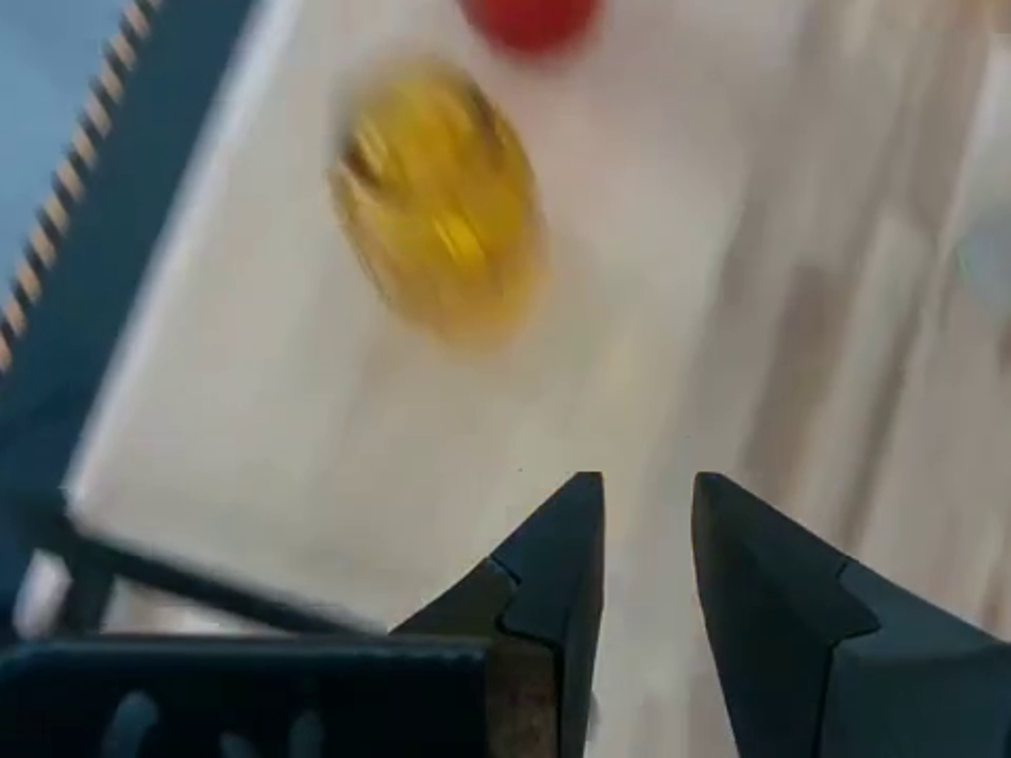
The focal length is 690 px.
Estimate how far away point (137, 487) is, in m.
0.247
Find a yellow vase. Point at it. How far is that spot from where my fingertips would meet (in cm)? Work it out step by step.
Where the fingertips would meet: at (657, 505), depth ≈ 11.0 cm
Yellow vase: at (432, 177), depth ≈ 17.2 cm
Ahead = object depth - fingertip depth = 17.2 - 11.0 = 6.2 cm
Right of the fingertips ≈ -5.1 cm
Down from the fingertips ≈ -7.2 cm
Straight-line distance = √(ahead² + right² + down²) = √(6.2² + (-5.1)² + (-7.2)²) = 10.8 cm
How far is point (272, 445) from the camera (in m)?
0.253
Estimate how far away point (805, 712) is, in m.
0.065
